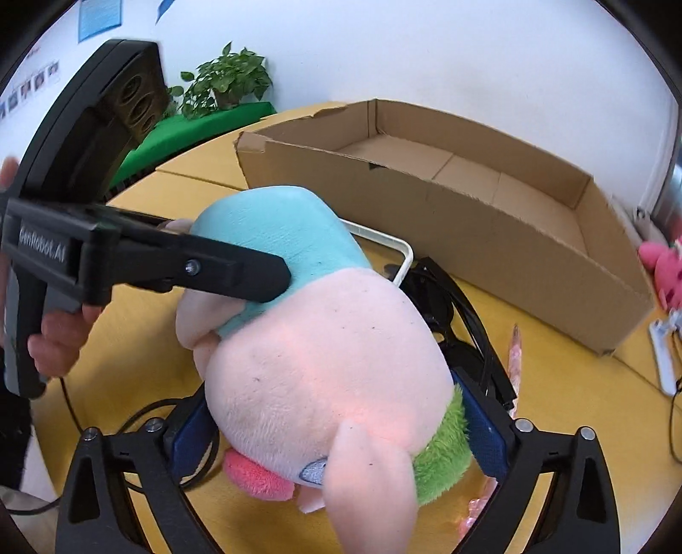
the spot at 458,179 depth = 34.0 centimeters
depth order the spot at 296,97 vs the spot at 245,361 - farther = The spot at 296,97
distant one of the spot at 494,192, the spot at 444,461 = The spot at 494,192
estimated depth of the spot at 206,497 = 10.2 centimeters
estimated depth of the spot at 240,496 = 10.6 centimeters
